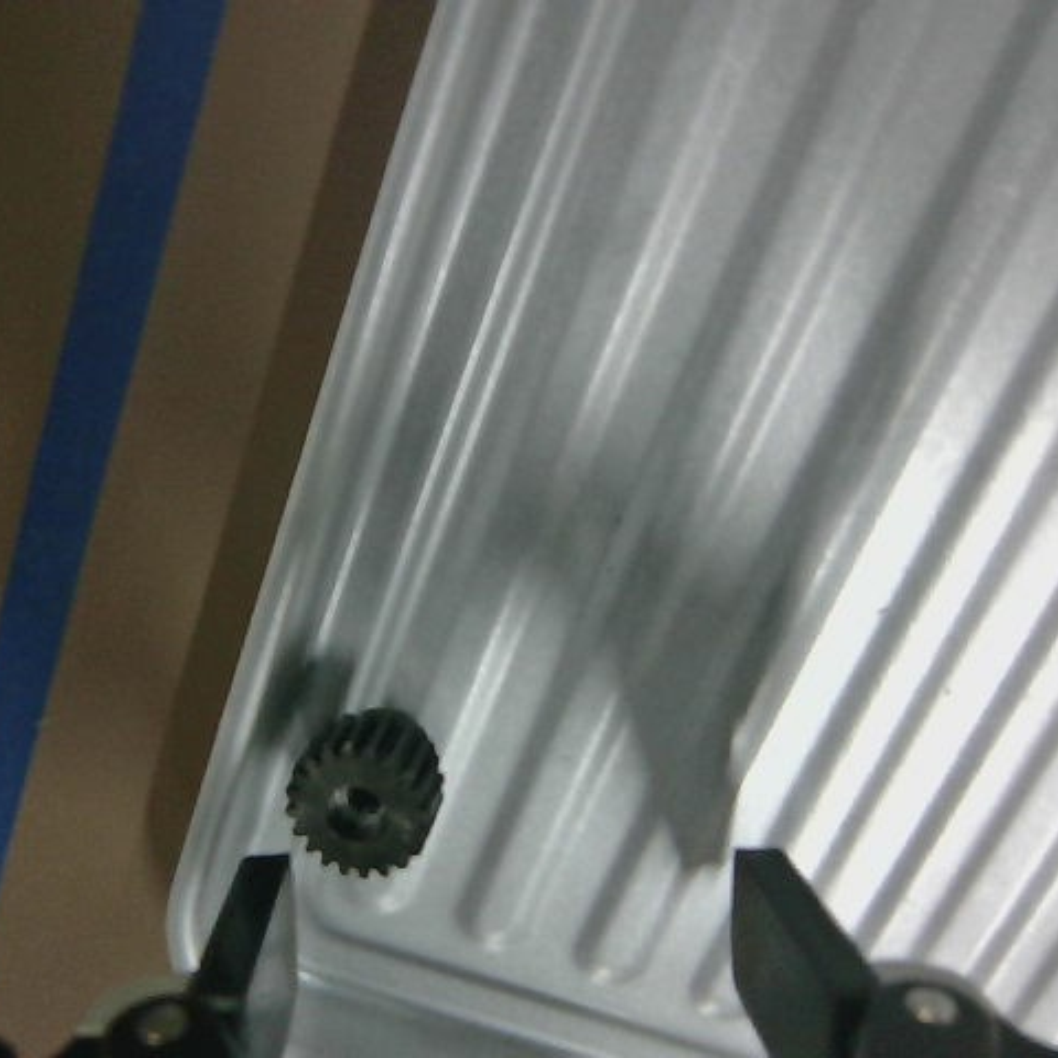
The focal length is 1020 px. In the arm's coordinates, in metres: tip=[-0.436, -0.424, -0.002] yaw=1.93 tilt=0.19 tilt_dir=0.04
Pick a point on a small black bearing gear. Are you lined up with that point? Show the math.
Small black bearing gear: pixel (369, 783)
Where the gripper would land: (512, 900)
Error right in the image: about -0.020 m
Error up in the image: about 0.028 m
Image right, in the arm's axes = (cos(yaw), sin(yaw)) = (cos(1.93), sin(1.93)) = (-0.352, 0.936)
Image up, in the arm's axes = (-sin(yaw), cos(yaw)) = (-0.936, -0.352)
Move = error right * image right + error up * image up = -0.020 * (-0.352, 0.936) + 0.028 * (-0.936, -0.352) = (-0.019, -0.029) m
Goal = tip + move = (-0.436, -0.424) + (-0.019, -0.029) = (-0.455, -0.453) m
Distance to move = sqrt((-0.019)^2 + (-0.029)^2) = 0.035 m
Lined up (within 0.02 m)? 0.035 >= 0.02, so no
